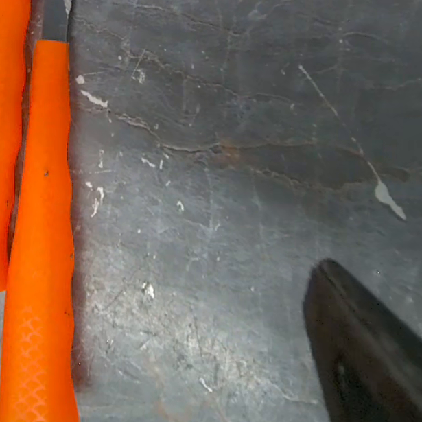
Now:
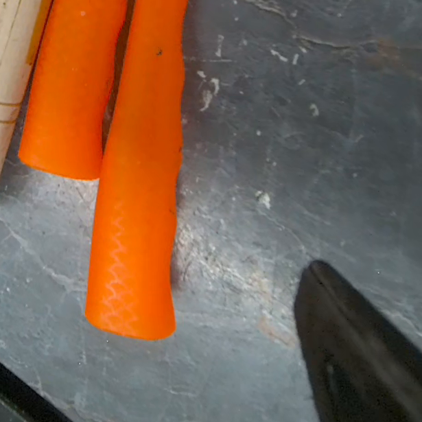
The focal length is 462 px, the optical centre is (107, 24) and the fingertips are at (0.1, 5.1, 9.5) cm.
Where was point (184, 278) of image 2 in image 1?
[90, 373]
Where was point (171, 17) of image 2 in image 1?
[57, 141]
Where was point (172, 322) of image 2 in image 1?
[76, 417]
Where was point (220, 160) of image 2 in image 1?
[110, 259]
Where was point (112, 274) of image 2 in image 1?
[18, 379]
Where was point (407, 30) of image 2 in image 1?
[242, 132]
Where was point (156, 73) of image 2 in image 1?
[46, 191]
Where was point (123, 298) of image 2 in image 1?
[27, 400]
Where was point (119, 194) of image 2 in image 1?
[22, 303]
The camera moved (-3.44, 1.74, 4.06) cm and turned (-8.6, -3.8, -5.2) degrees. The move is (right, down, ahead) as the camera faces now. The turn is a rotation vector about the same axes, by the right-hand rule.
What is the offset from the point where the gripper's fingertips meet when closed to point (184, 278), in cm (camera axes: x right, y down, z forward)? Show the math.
Same point in image 1: (90, 373)
Lens distortion: small
With the camera's turn undone = (90, 373) rotated by (8.6, 3.8, 5.2) degrees = (95, 273)
Parallax in x = 95 - 184 = -89 px
Pixels from centre = 95 - 107 = -12 px
Depth = (focal length * move right - pixels from centre * move ahead) / parallax = (462 * (-3.44) - (-12) * 4.06) / (-89) = (-1589.28 - (-48.72)) / (-89) = -1540.56 / (-89) = 17.3 cm
Right of the camera ~ 2.9 cm
Down from the camera ~ 8.9 cm
Offset = (right, down, depth) - fingertips = (2.9, 8.9, 17.3) - (0.1, 5.1, 9.5) = (2.8, 3.8, 7.8) cm
If I closed now, would that point be between the fingertips? no
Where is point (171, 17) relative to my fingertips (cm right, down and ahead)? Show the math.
Same point in image 1: (57, 141)
Lens distortion: small
With the camera's turn undone = (57, 141) rotated by (8.6, 3.8, 5.2) degrees = (82, 66)
Parallax in x = 82 - 171 = -89 px
Pixels from centre = 82 - 107 = -25 px
Depth = (focal length * move right - pixels from centre * move ahead) / parallax = (462 * (-3.44) - (-25) * 4.06) / (-89) = (-1589.28 - (-101.5)) / (-89) = -1487.78 / (-89) = 16.7 cm
Right of the camera = (x - centre x) * depth / focal length = (171 - 107) * 16.7 / 462 = 2.3 cm
Down from the camera = (y - centre y) * depth / focal length = (17 - 24) * 16.7 / 462 = -0.3 cm
Offset = (right, down, depth) - fingertips = (2.3, -0.3, 16.7) - (0.1, 5.1, 9.5) = (2.2, -5.4, 7.2) cm
If I closed now, would that point be between the fingertips? no
